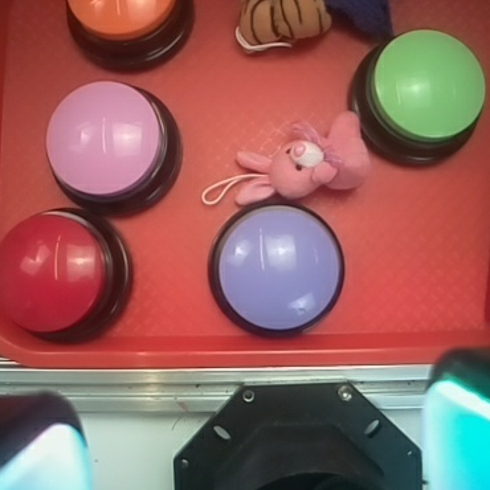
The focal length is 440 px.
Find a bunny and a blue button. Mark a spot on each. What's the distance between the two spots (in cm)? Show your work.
Bunny: at (311, 167), depth ≈ 26.1 cm
Blue button: at (276, 266), depth ≈ 25.7 cm
Difference across the image ≈ 6.3 cm
Depth difference = 26.1 − 25.7 = 0.4 cm
Total distance = √(difference across the image² + depth difference²) = √(6.3² + 0.4²) = 6.3 cm
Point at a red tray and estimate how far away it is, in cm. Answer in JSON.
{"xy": [436, 299], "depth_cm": 29.2}
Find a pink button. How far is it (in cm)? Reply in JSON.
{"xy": [106, 142], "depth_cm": 26.3}
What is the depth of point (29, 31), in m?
0.30
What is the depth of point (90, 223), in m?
0.28
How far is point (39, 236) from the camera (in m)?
0.26
